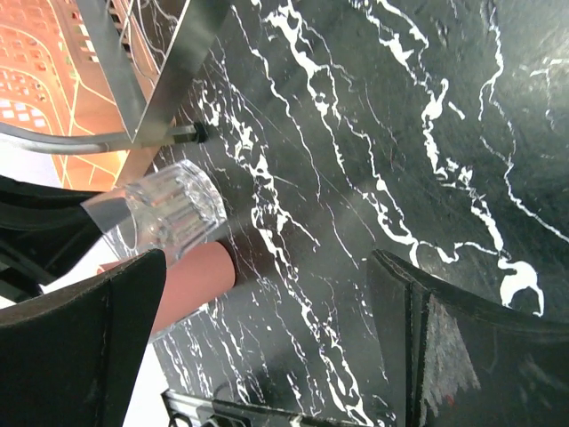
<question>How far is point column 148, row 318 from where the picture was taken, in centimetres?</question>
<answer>12.8 cm</answer>
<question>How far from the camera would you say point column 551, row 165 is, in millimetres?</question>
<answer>155 mm</answer>
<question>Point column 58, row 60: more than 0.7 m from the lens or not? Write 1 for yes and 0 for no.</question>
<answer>0</answer>
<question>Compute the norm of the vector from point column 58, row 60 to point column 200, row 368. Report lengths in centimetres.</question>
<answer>49.2 cm</answer>
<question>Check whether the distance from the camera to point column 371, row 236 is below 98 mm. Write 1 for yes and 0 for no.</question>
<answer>0</answer>
